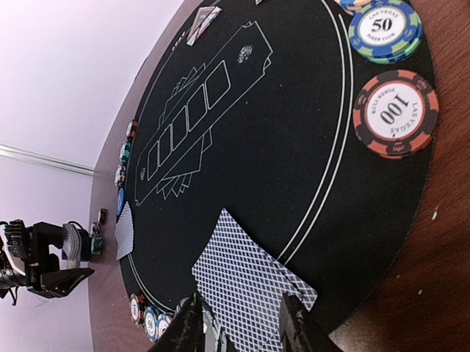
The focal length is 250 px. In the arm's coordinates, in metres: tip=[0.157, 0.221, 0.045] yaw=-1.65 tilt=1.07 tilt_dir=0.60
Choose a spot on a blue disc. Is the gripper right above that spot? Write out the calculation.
Blue disc: at (384, 28)
Spot straight below the gripper: (298, 294)
Error right in the image ≈ 0.077 m
Error up in the image ≈ 0.119 m
Image right, in the arm's axes = (cos(yaw), sin(yaw)) = (cos(-1.65), sin(-1.65)) = (-0.079, -0.997)
Image up, in the arm's axes = (-sin(yaw), cos(yaw)) = (0.997, -0.079)
Move = error right × image right + error up × image up = 0.077 × (-0.079, -0.997) + 0.119 × (0.997, -0.079) = (0.113, -0.086) m
New position = tip + move = (0.157, 0.221) + (0.113, -0.086) = (0.270, 0.135) m
Distance to move = √(0.113² + (-0.086)²) = 0.142 m
Lined up (within 0.02 m)? 0.142 ≥ 0.02, so no
